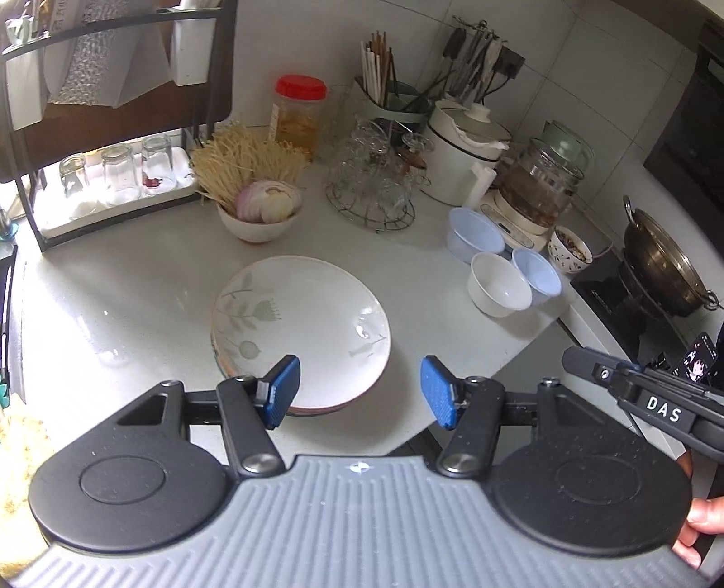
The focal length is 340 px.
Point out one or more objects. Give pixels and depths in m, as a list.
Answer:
- counter (113, 290): 0.333 m
- stacked floral plates (301, 328): 0.380 m

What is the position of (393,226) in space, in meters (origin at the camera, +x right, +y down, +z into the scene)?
(0.054, -0.099, 0.581)

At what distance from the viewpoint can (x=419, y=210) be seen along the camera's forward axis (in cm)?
64.8

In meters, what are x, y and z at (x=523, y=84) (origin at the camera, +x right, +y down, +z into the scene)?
(0.561, -0.693, 0.934)

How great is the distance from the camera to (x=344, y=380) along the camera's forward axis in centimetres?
35.2

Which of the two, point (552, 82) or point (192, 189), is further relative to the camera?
point (552, 82)

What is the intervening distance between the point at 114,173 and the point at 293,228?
0.31 meters

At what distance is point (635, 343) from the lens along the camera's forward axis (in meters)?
0.61

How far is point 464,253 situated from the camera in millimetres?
570

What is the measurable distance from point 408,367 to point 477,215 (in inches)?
14.30

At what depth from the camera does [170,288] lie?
36.7 centimetres

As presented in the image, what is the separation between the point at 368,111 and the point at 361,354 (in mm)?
477

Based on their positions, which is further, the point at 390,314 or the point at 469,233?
the point at 469,233

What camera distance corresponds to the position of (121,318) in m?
0.32

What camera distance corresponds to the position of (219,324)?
0.32 metres

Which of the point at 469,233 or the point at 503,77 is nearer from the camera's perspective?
the point at 469,233

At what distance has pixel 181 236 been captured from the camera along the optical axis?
42.3 cm

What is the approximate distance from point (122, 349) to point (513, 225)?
72.0cm
